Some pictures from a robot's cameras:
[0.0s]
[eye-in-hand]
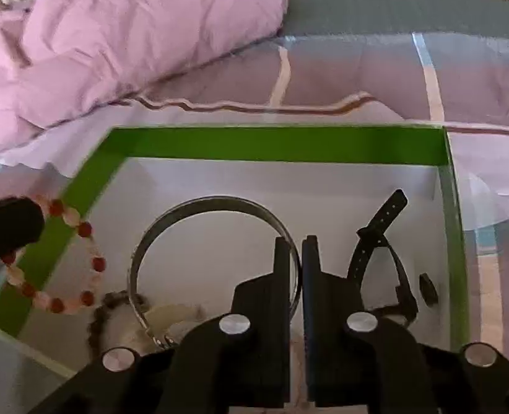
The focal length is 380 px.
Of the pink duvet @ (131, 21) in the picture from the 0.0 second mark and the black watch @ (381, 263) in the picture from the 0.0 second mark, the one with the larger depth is the pink duvet.
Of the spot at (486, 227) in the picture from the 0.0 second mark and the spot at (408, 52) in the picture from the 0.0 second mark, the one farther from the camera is the spot at (408, 52) in the picture from the 0.0 second mark.
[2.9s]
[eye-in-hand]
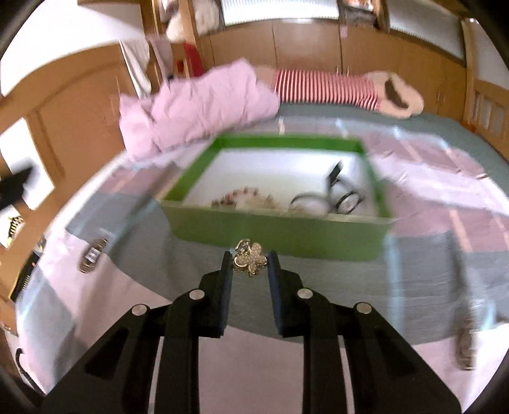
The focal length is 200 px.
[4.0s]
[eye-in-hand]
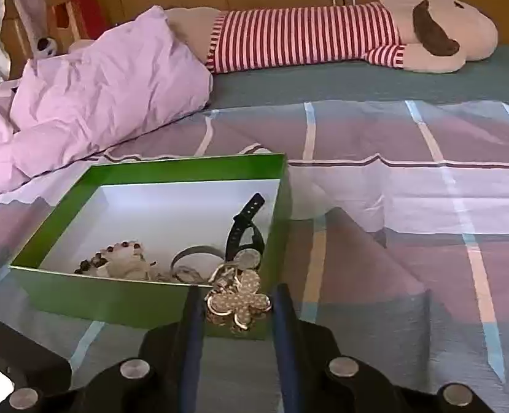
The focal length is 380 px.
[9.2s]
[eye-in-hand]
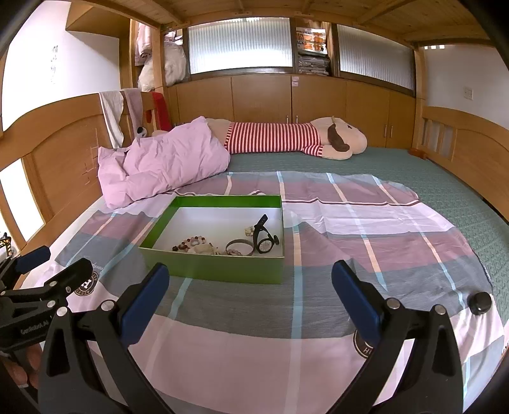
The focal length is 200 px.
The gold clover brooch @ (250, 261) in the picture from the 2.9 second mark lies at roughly 11.7 centimetres from the camera.
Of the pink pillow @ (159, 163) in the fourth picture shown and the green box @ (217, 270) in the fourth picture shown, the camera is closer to the green box.
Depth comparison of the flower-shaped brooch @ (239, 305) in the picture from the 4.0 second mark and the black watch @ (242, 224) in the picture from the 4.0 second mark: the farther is the black watch.
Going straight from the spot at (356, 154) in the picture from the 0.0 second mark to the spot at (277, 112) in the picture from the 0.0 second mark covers 17.4 centimetres.
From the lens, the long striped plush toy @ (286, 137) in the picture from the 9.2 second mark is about 101.0 centimetres away.
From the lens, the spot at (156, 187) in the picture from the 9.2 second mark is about 64.0 centimetres away.
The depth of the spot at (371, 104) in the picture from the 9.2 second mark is 105.1 centimetres.
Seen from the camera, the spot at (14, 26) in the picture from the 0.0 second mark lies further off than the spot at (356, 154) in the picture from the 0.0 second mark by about 23.4 centimetres.
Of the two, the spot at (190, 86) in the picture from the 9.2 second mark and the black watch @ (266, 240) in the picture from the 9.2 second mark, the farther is the spot at (190, 86) in the picture from the 9.2 second mark.
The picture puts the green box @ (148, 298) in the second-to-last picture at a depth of 30.9 centimetres.
